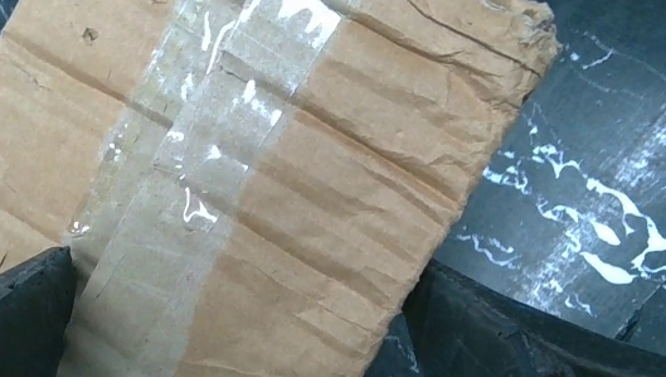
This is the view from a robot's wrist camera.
Query: Give the depth of the spot at pixel [581, 131] relative to the camera. In mm, please. Leave out the unit.
Result: 316
Query: the spot at pixel [428, 9] vs the spot at pixel [548, 177], which is further away
Result: spot at pixel [548, 177]
Query: How much distance separates the camera from the spot at pixel [501, 47], in mm? Leave out the unit.
Result: 119
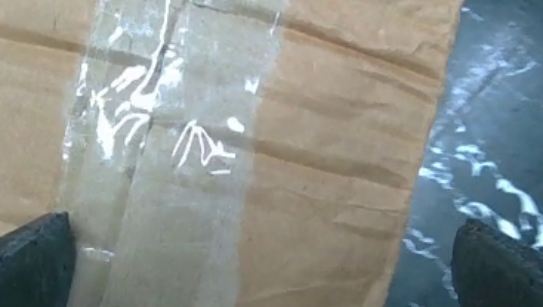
Query: Give the depth of the spot at pixel [6, 22] relative to the camera. In mm, please. Leave out the unit.
Result: 146
Query: How much distance separates the camera from the spot at pixel [37, 177], in mm? Leave out the unit.
Result: 144
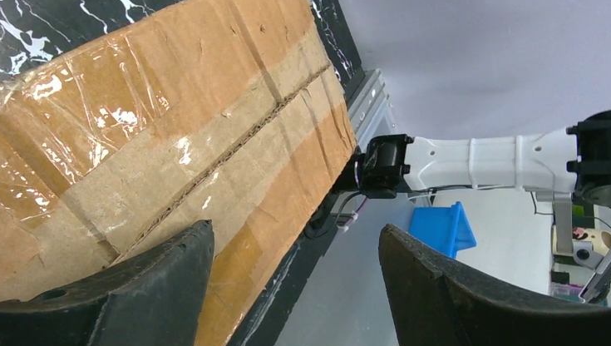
Query: Give the depth of the spot at pixel [204, 178] relative to the camera. In mm, please. Leave out the unit.
Result: 152
Query: How much distance separates the camera from the spot at pixel [453, 131], in mm? Leave out the unit.
Result: 798
